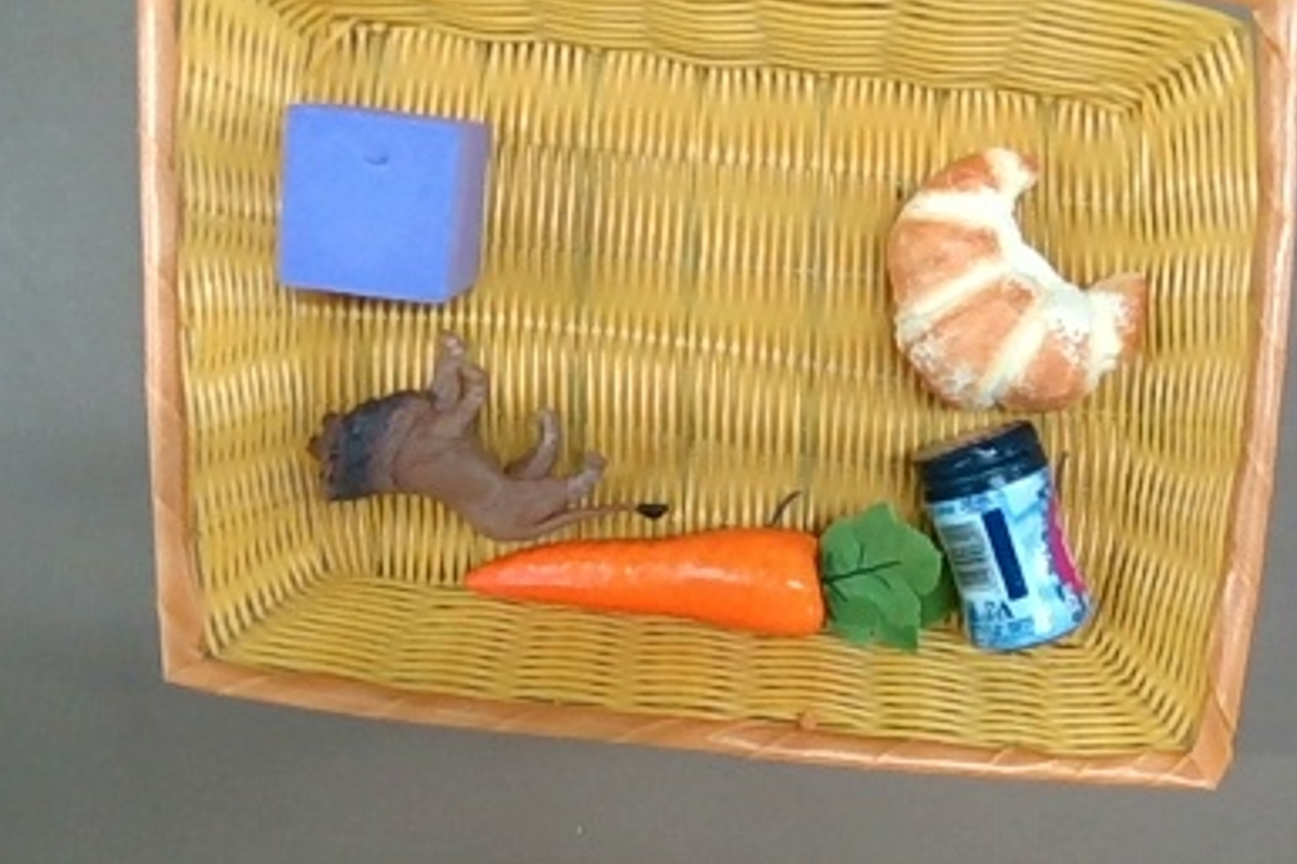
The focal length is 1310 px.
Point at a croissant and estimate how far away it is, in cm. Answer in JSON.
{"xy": [1006, 287], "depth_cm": 46.4}
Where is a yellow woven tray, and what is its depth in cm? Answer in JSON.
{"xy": [1207, 347], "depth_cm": 47.1}
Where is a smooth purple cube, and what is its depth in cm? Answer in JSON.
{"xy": [388, 206], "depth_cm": 44.6}
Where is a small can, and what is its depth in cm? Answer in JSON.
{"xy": [1006, 539], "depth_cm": 47.5}
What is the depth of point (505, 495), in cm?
49.5
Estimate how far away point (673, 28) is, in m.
0.473
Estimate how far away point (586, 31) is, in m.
0.482
